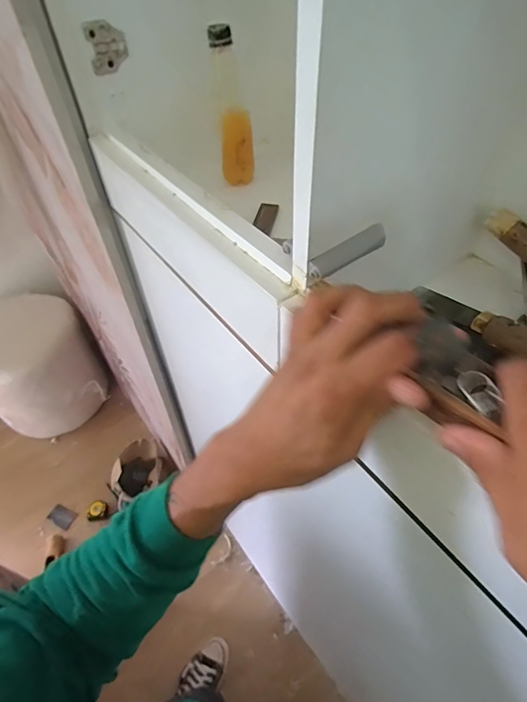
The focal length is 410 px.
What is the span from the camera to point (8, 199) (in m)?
1.13

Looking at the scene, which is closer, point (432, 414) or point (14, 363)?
point (432, 414)

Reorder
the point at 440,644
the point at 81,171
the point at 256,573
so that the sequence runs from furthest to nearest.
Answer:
the point at 256,573 > the point at 440,644 > the point at 81,171

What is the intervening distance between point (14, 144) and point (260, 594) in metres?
1.47

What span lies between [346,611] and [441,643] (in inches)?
10.46

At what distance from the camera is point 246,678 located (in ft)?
4.12

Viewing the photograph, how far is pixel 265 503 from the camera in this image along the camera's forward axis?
142.9 centimetres

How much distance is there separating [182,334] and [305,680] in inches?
42.29

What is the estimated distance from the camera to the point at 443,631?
110.5cm

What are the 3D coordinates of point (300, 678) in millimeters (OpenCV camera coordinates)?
(107, 957, 1210)

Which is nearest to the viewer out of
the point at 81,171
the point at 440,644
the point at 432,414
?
the point at 432,414

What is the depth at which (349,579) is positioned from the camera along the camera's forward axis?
4.176ft

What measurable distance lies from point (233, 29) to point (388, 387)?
0.52m

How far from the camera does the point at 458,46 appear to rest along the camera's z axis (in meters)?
0.29

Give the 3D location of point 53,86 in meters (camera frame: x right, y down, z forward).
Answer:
(-0.266, -0.336, 0.527)

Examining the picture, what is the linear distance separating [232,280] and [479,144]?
53.9cm

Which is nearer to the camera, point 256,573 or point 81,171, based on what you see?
point 81,171

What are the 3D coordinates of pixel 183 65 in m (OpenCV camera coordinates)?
(-0.104, -0.371, 0.539)

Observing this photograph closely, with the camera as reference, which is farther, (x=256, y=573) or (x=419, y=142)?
(x=256, y=573)

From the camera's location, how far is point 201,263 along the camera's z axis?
0.81 m

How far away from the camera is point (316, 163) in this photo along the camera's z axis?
268mm

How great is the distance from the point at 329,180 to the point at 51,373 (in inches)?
61.12

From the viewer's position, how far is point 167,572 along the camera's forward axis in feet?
1.03
